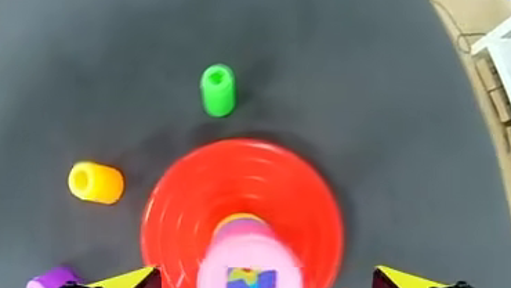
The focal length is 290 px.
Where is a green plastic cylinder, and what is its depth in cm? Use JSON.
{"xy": [217, 90], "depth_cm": 21.4}
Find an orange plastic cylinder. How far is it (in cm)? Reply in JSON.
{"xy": [98, 182], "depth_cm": 19.6}
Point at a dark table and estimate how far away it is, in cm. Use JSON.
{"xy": [308, 13], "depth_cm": 29.0}
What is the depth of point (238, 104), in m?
0.265
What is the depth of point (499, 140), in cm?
117.8
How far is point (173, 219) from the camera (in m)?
0.221
